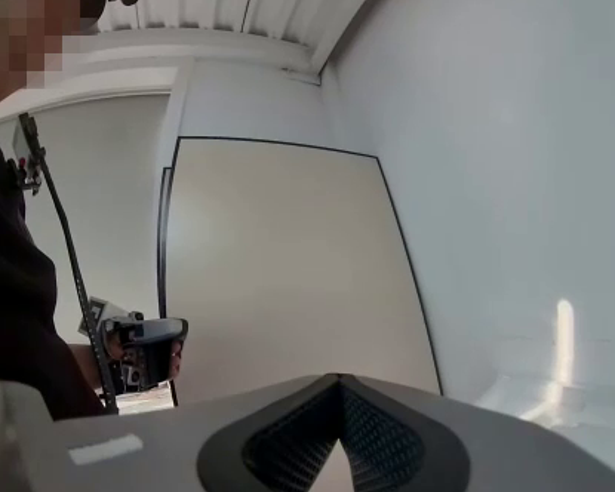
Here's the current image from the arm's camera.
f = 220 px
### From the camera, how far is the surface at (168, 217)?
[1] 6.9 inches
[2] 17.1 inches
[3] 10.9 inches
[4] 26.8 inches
[4]

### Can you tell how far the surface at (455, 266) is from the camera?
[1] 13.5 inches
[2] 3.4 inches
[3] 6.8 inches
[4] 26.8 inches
[4]

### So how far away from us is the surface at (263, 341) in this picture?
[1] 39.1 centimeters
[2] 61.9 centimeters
[2]

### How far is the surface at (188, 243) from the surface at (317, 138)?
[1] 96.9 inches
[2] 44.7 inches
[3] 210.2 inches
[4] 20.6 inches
[2]

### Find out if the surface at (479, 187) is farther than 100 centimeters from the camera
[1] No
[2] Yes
[1]

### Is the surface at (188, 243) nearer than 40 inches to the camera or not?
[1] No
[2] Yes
[2]

